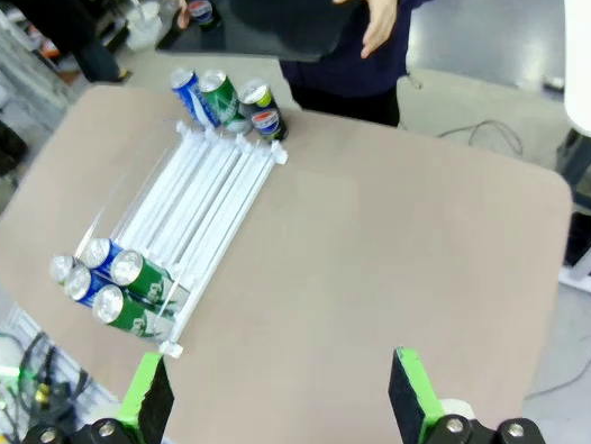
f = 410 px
From where the picture was taken, pixel (58, 99) is about 203.8 cm away.
From where the picture was taken, pixel (229, 64) is about 226.2 cm away.
From where the picture was taken, pixel (284, 273) is about 59.9 cm away.
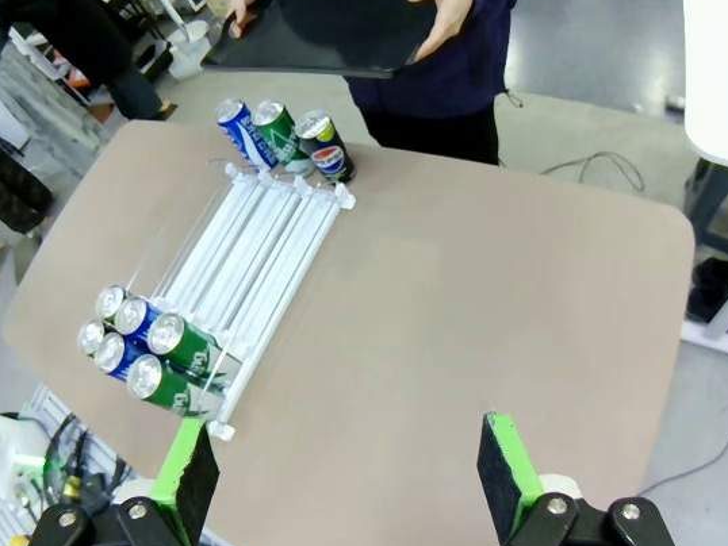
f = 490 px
From where the picture was taken, pixel (579, 139) is about 168.4 cm away.
From where the picture was taken, pixel (619, 326) is about 50.8 cm away.
From where the picture was taken, pixel (283, 318) is about 65.5 cm away.
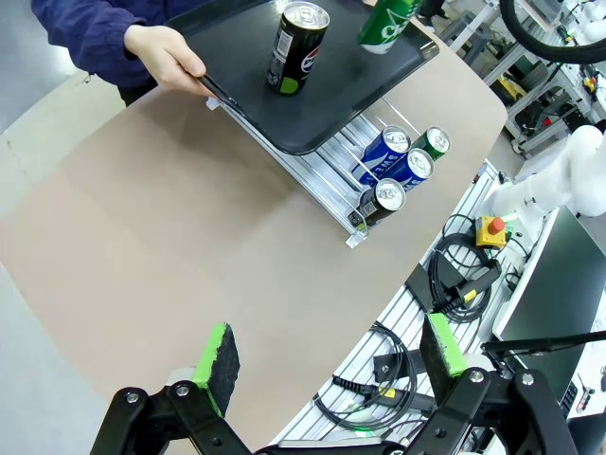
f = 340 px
From where the picture was taken, pixel (285, 120) is about 44.2 cm away.
From where the picture was taken, pixel (163, 48) is about 38.9 cm away.
From where the picture was taken, pixel (409, 47) is about 53.4 cm away.
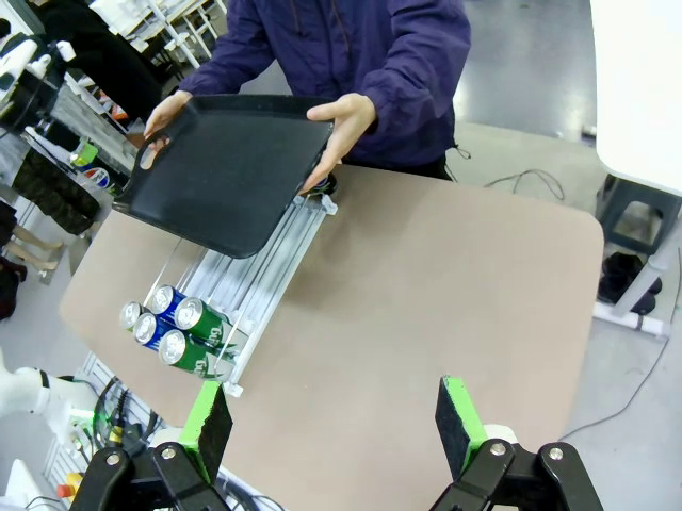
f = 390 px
From where the picture was taken, pixel (593, 84) is about 173.7 cm away.
From where the picture was taken, pixel (594, 51) is about 185.5 cm away.
From where the picture was taken, pixel (286, 119) is about 58.9 cm away.
